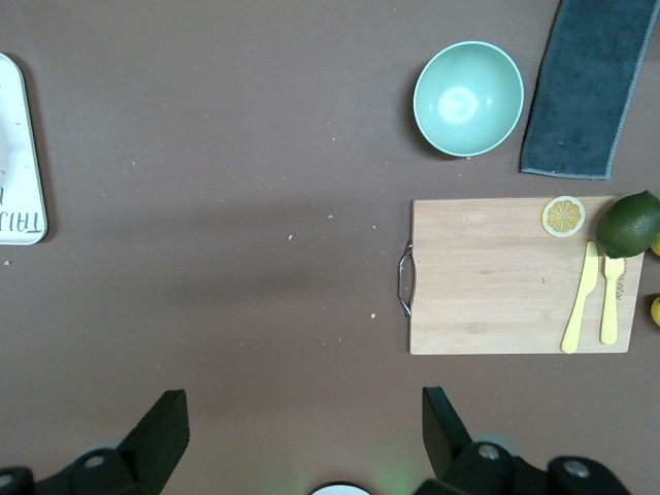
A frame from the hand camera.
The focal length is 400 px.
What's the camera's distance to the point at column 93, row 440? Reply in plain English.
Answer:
Maybe 681 mm.
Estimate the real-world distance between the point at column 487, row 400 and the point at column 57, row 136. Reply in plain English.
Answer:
My estimate is 759 mm.
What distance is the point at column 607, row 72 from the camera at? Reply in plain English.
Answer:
The depth is 515 mm.
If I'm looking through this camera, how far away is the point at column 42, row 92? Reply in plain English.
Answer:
It's 549 mm away.
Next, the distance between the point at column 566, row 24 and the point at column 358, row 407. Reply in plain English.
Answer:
roughly 618 mm
